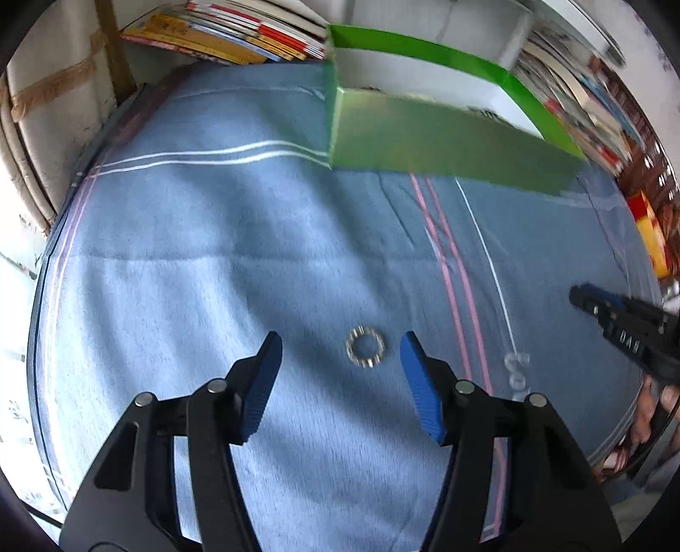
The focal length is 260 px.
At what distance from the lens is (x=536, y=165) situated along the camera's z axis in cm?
18.5

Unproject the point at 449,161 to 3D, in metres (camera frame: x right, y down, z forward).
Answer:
(0.092, -0.091, 0.191)

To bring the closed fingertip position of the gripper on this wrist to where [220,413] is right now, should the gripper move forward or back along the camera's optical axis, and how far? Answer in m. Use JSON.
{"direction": "back", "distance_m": 0.071}

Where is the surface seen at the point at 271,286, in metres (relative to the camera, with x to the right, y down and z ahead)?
(-0.041, 0.010, 0.153)

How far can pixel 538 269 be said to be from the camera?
7.34 inches

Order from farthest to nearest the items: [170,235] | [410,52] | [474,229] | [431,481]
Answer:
1. [410,52]
2. [474,229]
3. [170,235]
4. [431,481]

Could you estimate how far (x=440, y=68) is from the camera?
0.863ft

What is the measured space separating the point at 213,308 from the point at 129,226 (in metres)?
0.111

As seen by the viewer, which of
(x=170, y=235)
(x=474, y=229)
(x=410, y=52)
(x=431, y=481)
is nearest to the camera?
(x=431, y=481)

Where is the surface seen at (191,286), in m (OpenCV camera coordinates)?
(-0.094, 0.010, 0.147)

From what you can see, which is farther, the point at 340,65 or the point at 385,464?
the point at 340,65

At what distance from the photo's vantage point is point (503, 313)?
16.5 cm

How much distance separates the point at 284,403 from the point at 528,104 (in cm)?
42.9

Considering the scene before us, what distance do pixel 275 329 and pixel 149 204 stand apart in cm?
14.9

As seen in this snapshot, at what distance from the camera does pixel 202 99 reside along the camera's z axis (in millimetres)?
227

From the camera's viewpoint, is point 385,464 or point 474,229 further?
point 474,229

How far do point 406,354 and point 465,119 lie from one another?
6.34 inches

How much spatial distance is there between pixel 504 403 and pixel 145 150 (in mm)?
321

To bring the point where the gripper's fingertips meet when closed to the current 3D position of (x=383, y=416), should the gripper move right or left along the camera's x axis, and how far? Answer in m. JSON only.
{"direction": "right", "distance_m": 0.025}

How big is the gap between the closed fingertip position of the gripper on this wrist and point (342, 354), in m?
0.018

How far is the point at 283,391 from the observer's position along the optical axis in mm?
130

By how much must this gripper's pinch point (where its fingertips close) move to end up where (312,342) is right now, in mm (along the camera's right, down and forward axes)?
(-15, 6, 13)

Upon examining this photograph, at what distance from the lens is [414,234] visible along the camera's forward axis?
7.17 inches

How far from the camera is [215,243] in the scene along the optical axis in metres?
0.160

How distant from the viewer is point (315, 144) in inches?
8.18

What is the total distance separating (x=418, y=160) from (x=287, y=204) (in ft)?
0.360
